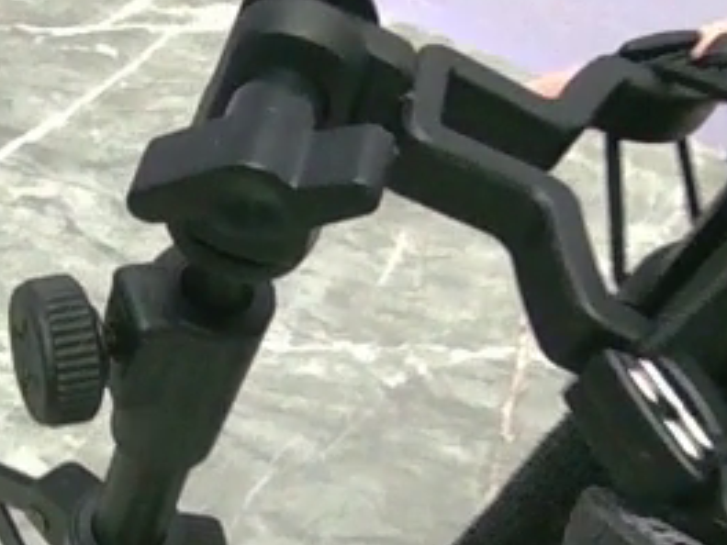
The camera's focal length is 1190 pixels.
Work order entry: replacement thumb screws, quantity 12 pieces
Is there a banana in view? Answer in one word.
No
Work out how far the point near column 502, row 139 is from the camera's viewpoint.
The camera is 6.2 inches from the point near column 502, row 139.
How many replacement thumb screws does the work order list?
12 pieces
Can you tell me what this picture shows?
It shows a close-up of a black adjustable stand or bracket with knobs, in front of a grey marbled surface.
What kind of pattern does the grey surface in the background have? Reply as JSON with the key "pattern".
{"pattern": "marbled with pale veins"}
